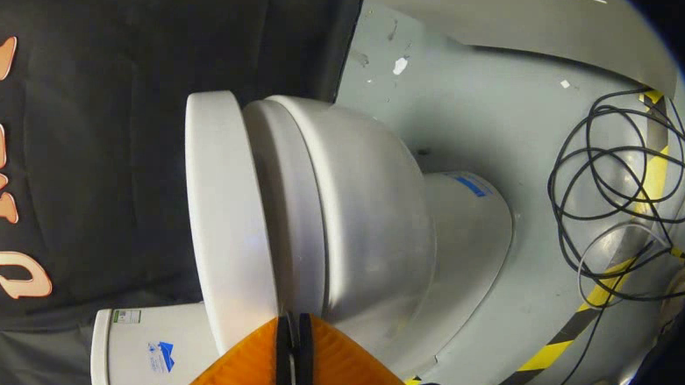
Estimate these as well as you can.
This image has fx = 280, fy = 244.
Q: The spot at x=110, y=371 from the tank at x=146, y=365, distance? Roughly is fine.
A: 8 cm
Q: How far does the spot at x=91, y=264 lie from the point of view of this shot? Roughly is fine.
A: 84 cm
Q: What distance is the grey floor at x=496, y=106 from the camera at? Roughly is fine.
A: 47 cm
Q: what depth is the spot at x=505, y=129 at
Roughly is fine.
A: 46 cm
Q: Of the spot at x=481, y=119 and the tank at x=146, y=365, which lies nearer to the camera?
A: the tank at x=146, y=365
